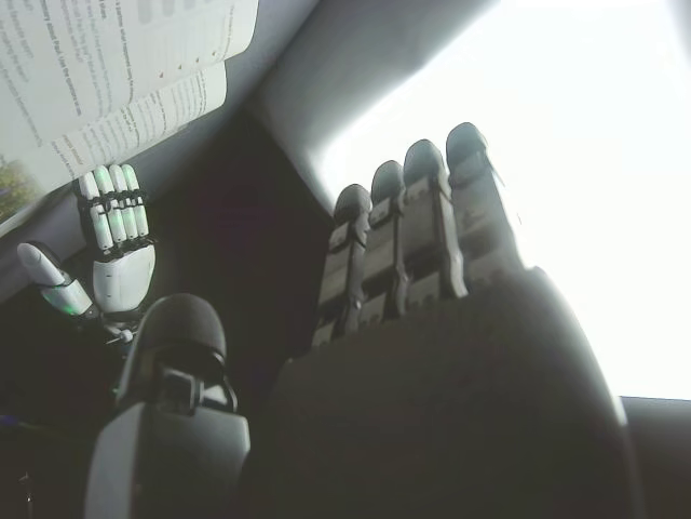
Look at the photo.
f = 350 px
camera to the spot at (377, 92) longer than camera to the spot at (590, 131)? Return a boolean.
True

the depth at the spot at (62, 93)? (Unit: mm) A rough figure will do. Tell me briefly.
The camera is 209 millimetres from the spot at (62, 93).

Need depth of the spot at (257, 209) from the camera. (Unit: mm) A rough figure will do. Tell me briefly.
Roughly 907 millimetres from the viewpoint.

